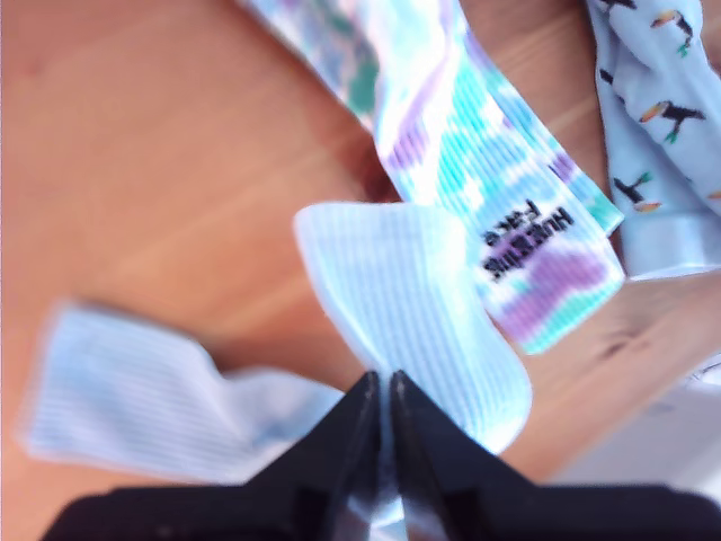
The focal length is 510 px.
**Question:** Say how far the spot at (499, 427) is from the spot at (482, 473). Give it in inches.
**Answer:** 2.6 in

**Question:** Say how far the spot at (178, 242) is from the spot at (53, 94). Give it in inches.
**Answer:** 3.3 in

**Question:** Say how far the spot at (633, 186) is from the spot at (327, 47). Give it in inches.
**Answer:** 7.3 in

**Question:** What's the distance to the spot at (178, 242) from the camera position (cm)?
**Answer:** 24.3 cm

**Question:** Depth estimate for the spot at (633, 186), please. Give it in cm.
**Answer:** 29.0 cm

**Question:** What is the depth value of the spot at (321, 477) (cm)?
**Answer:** 8.1 cm

